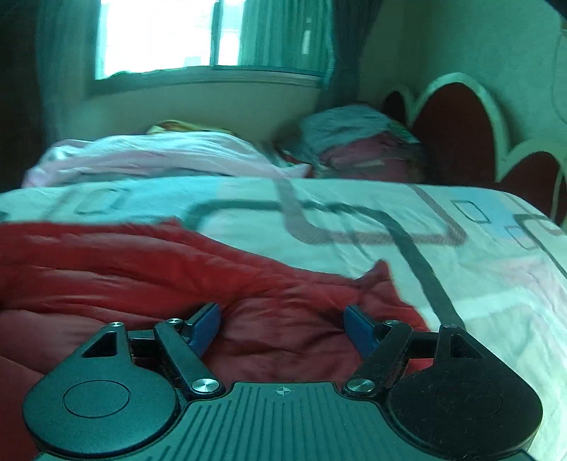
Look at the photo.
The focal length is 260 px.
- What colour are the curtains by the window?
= The curtains are teal.
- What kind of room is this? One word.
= Bedroom
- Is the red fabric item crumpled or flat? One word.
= Crumpled
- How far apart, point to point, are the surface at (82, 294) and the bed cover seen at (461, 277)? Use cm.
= 31.9
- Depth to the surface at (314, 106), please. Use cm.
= 147.6
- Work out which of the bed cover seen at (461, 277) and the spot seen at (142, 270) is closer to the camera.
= spot seen at (142, 270)
